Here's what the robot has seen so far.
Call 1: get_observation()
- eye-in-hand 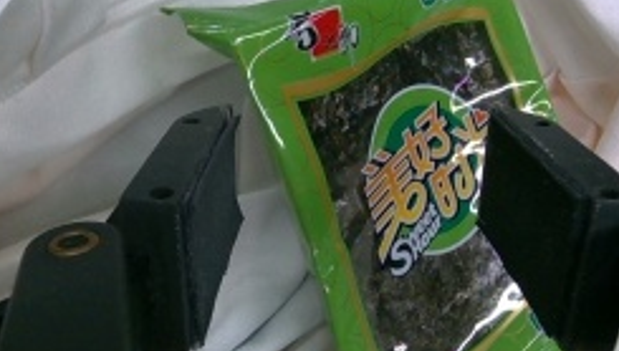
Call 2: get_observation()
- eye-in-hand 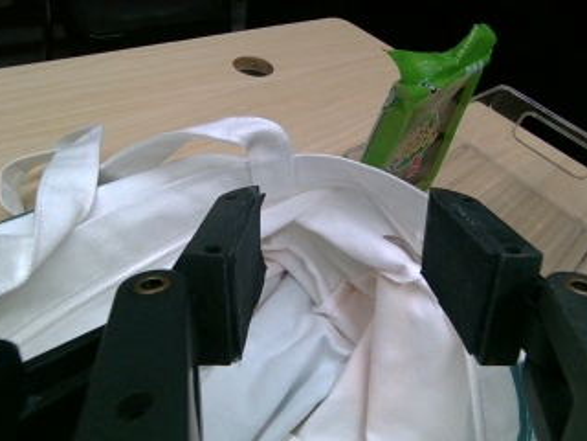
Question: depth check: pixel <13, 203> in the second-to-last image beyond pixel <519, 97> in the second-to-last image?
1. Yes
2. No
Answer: 2.

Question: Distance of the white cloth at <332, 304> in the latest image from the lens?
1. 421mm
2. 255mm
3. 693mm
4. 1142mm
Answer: 2.

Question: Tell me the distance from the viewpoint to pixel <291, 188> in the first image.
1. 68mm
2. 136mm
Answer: 2.

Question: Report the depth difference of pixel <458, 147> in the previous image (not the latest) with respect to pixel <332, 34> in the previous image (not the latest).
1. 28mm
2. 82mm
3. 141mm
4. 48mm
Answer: 1.

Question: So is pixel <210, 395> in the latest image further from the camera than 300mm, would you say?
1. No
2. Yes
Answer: 1.

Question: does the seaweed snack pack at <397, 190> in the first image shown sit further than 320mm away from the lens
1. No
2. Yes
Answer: 1.

